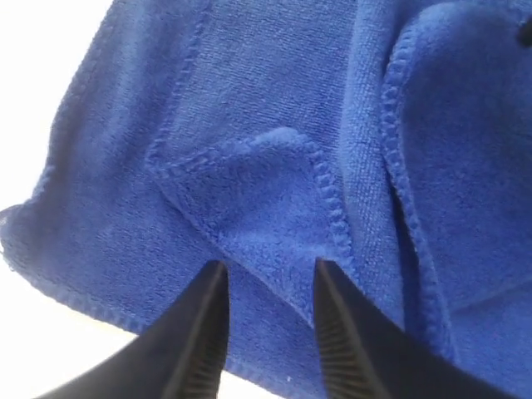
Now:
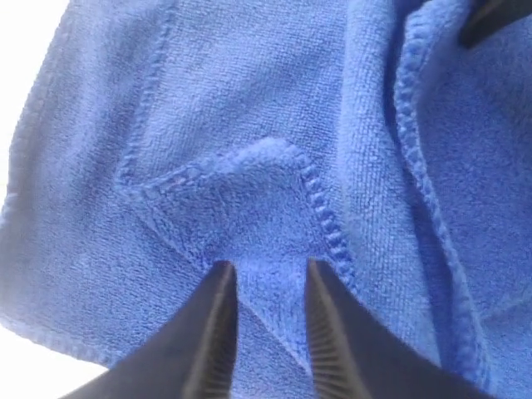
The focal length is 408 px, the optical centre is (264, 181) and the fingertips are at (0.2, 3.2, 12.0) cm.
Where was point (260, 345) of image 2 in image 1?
[260, 317]
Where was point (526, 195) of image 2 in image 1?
[508, 201]
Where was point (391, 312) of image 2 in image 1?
[379, 286]
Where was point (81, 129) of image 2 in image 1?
[117, 113]
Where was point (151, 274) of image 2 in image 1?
[168, 247]
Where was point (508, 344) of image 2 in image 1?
[481, 331]
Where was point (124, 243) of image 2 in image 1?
[146, 218]
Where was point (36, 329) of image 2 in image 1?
[62, 288]
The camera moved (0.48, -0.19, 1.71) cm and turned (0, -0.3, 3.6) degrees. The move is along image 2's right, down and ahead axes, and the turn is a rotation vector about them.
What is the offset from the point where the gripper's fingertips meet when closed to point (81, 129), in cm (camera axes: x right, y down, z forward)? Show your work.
In image 1: (117, 113)
Lens distortion: small
Corrected for the turn = (117, 113) rotated by (0, 0.3, -3.6) degrees = (115, 122)
Shift in x = 115 - 81 = 34 px
Pixels from centre = 115 - 264 = -149 px
Depth = (focal length * move right - pixels from centre * move ahead) / shift = (408 * 0.48 - (-149) * 1.71) / 34 = (195.84 - (-254.79)) / 34 = 450.63 / 34 = 13.3 cm
Right of the camera = (x - centre x) * depth / focal length = (81 - 264) * 13.3 / 408 = -6.0 cm
Down from the camera = (y - centre y) * depth / focal length = (129 - 181) * 13.3 / 408 = -1.7 cm
From the fingertips = (right, down, depth) - fingertips = (-6.0, -1.7, 13.3) - (0.2, 3.2, 12.0) = (-6.2, -4.9, 1.3) cm
Between the fingers? no
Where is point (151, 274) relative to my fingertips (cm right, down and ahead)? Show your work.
In image 1: (168, 247)
Lens distortion: small
Corrected for the turn = (168, 247) rotated by (0, 0.3, -3.6) degrees = (175, 253)
Shift in x = 175 - 151 = 24 px
Pixels from centre = 175 - 264 = -89 px
Depth = (focal length * move right - pixels from centre * move ahead) / shift = (408 * 0.48 - (-89) * 1.71) / 24 = (195.84 - (-152.19)) / 24 = 348.03 / 24 = 14.5 cm
Right of the camera = (x - centre x) * depth / focal length = (151 - 264) * 14.5 / 408 = -4.0 cm
Down from the camera = (y - centre y) * depth / focal length = (274 - 181) * 14.5 / 408 = 3.3 cm
From the fingertips = (right, down, depth) - fingertips = (-4.0, 3.3, 14.5) - (0.2, 3.2, 12.0) = (-4.2, 0.1, 2.5) cm
Between the fingers? no
